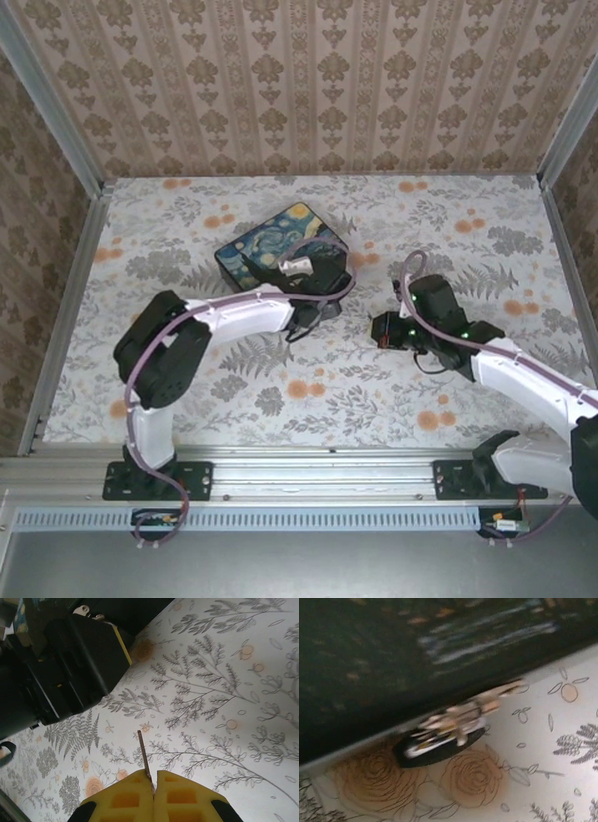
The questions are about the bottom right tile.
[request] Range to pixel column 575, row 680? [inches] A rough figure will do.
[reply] 6 inches.
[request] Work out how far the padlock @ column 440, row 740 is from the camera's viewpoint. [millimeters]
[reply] 83 millimeters.
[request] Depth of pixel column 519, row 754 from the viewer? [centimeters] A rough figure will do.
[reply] 14 centimeters.
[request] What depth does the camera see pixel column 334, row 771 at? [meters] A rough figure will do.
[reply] 0.12 meters.
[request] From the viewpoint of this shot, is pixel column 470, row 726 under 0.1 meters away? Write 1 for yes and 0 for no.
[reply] 1
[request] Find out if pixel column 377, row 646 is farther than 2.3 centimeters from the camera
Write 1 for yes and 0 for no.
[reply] 1
